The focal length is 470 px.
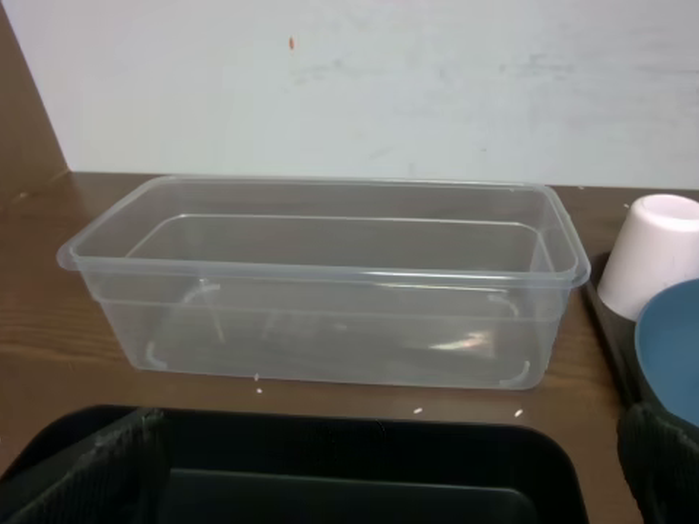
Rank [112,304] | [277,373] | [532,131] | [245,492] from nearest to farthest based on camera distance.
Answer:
[245,492], [112,304], [277,373], [532,131]

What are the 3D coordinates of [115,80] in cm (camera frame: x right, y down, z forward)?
(-27.0, -21.1, 57.6)

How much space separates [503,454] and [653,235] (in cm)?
19.6

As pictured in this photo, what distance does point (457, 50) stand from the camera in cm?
49.5

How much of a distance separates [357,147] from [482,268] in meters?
0.263

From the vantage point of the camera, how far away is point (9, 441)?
0.305 metres

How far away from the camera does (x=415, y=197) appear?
1.163 ft

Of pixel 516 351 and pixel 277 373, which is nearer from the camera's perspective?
pixel 516 351

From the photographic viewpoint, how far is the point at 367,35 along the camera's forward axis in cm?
50.2

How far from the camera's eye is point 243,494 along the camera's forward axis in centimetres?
25.8

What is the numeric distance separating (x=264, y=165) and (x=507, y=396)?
1.384 feet

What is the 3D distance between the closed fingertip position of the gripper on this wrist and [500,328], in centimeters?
19.4

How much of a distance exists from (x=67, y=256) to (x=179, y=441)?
4.99 inches

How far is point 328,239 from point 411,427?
0.187 metres

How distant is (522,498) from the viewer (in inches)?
9.37

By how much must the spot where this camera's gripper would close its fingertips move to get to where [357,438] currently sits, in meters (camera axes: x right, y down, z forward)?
(-0.004, 0.057, 0.148)

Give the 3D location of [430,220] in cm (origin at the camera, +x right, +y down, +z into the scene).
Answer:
(6.3, -3.2, 36.1)

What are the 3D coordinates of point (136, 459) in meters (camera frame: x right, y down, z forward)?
(-0.037, 0.035, 0.087)

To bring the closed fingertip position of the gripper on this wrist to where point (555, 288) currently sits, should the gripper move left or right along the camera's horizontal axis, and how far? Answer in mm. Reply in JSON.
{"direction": "right", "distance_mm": 103}

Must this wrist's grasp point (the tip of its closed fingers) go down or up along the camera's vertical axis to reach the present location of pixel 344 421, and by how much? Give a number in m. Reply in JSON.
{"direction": "down", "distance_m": 0.046}

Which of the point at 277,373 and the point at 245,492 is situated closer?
the point at 245,492

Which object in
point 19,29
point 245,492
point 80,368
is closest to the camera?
point 245,492

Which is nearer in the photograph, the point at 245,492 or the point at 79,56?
the point at 245,492

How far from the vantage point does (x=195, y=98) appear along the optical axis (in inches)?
22.47

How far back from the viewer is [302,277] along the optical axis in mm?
264

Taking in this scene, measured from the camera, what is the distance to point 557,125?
1.697ft

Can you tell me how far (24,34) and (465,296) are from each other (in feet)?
1.944
